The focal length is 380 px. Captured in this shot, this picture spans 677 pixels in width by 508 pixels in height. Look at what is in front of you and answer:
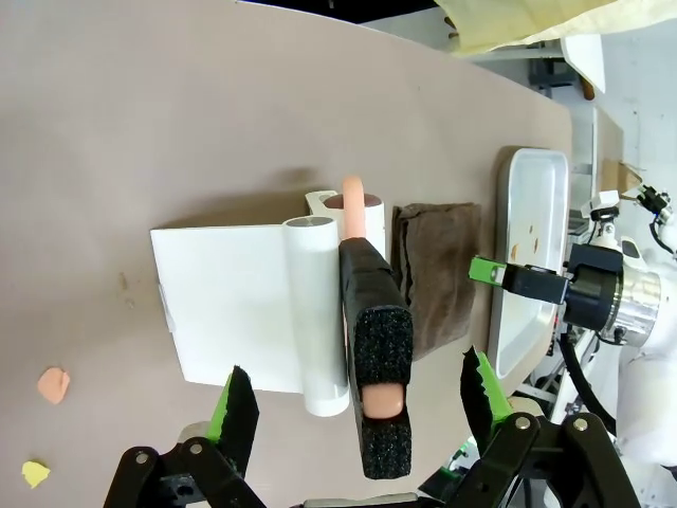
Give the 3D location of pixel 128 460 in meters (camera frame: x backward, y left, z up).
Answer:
(-0.084, 0.059, -0.051)

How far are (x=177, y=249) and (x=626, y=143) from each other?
3975 mm

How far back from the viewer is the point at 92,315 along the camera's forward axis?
18.6 centimetres

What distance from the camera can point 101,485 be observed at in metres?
0.198

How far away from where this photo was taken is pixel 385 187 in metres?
0.332

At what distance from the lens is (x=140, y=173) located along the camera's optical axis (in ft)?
0.623

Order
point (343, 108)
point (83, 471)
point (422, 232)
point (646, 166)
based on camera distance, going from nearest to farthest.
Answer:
point (83, 471), point (343, 108), point (422, 232), point (646, 166)

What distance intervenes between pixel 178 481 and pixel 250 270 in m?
0.125

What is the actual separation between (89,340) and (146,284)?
4.9cm

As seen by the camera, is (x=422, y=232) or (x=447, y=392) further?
(x=447, y=392)

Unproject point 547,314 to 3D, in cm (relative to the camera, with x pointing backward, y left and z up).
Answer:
(-75.4, -44.1, -8.9)

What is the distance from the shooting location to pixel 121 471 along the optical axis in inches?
3.11

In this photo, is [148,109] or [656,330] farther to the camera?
[656,330]

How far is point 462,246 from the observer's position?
428 mm

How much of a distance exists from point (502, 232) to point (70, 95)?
19.77 inches

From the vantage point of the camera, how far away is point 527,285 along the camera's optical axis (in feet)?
1.100

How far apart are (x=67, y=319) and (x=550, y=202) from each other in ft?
2.497

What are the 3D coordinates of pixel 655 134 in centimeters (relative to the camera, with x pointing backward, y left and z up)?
(-252.6, -285.5, 128.1)

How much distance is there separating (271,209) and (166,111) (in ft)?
0.320

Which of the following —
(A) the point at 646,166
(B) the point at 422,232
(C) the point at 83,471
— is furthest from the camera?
(A) the point at 646,166

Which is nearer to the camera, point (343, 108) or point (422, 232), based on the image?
point (343, 108)

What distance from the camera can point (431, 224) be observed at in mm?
375

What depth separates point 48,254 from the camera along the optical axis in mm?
161
